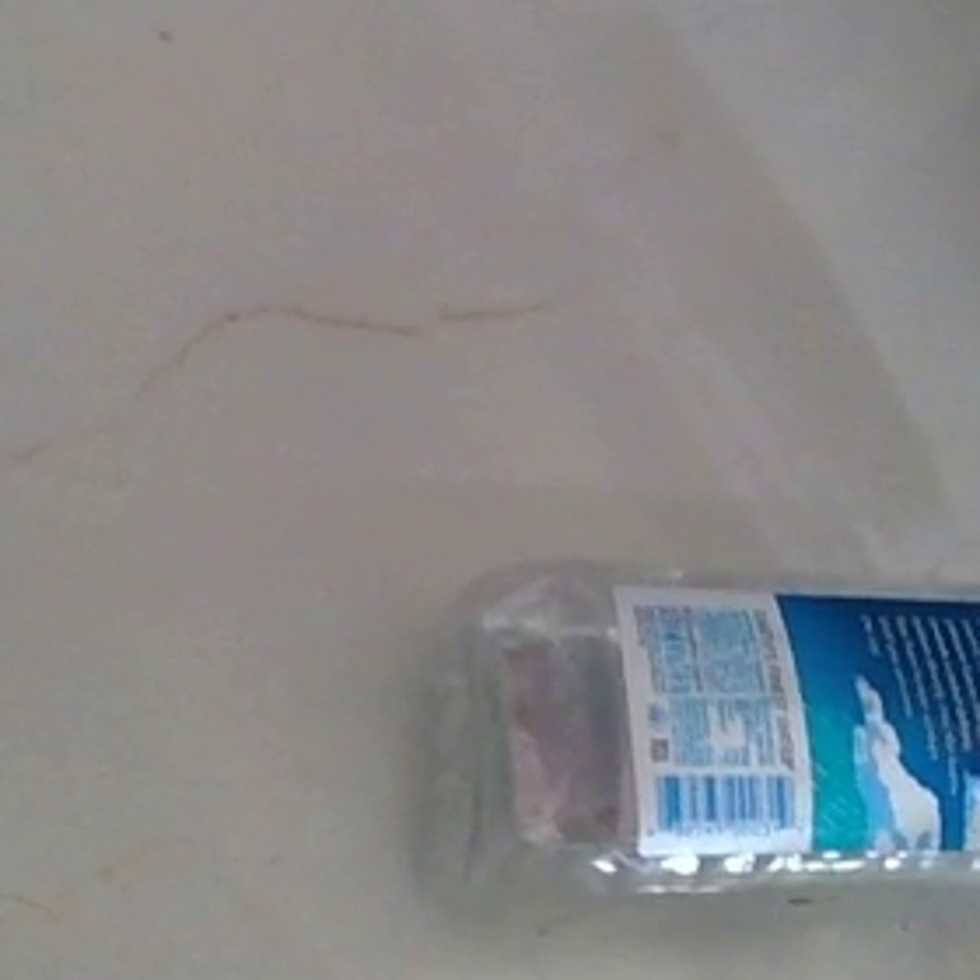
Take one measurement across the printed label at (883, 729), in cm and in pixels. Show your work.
Actual size ~ 4.0 cm
Opposite edges: (883, 600), (883, 852)
Apparent size = 852 - 600 = 252 px
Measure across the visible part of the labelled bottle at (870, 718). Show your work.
Actual size ~ 4.7 cm
Opposite edges: (865, 885), (874, 588)
Apparent size = sqrt((874 - 865)**2 + (885 - 588)**2) = 297 px
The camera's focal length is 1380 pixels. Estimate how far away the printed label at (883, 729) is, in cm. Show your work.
Distance from the camera = focal length * actual size / apparent size = 1380 * 4.0 / 252 = 21.9 cm
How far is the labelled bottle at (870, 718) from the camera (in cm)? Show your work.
Distance from the camera = focal length * actual size / apparent size = 1380 * 4.7 / 297 = 21.8 cm
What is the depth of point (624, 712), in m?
0.205
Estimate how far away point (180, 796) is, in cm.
22.3
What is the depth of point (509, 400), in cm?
28.3
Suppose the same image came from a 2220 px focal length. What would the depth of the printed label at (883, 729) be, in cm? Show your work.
Distance from the camera = focal length * actual size / apparent size = 2220 * 4.0 / 252 = 35.2 cm
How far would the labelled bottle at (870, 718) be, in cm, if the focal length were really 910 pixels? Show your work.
Distance from the camera = focal length * actual size / apparent size = 910 * 4.7 / 297 = 14.4 cm
